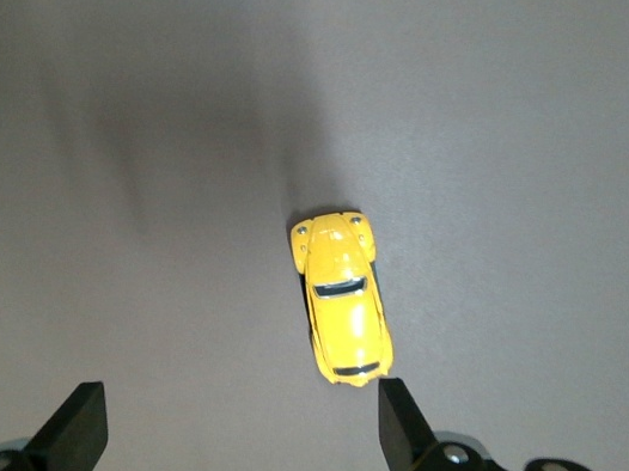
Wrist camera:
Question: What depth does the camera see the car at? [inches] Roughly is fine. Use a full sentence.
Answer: Looking through the camera, the car is about 10 inches away.

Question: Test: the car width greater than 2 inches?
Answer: nope

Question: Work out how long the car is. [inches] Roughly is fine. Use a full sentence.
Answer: Physically, the car is about 4 inches in length.

